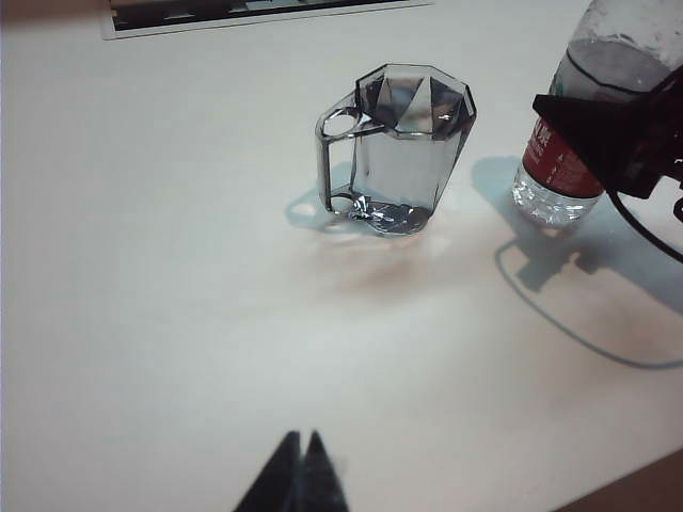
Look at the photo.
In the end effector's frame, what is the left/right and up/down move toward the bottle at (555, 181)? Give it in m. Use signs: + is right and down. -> 0.16, 0.05
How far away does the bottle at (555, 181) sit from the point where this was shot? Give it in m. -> 0.36
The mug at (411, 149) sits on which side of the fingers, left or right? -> right
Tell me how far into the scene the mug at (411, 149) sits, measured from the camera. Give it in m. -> 0.31
